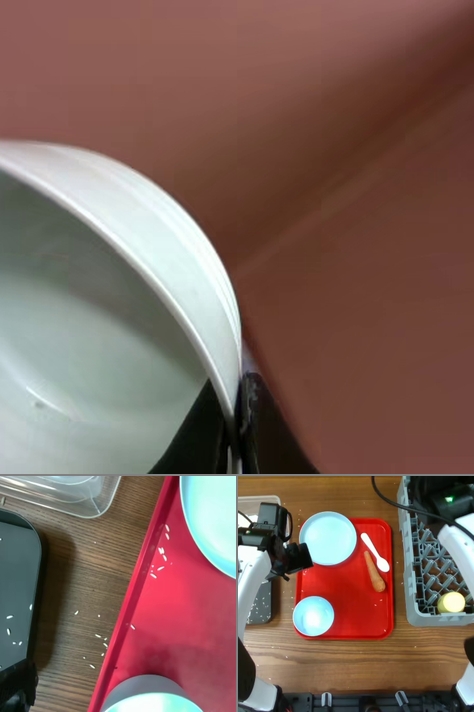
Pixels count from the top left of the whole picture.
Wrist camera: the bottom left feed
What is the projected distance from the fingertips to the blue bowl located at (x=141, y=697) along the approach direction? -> 5.5 cm
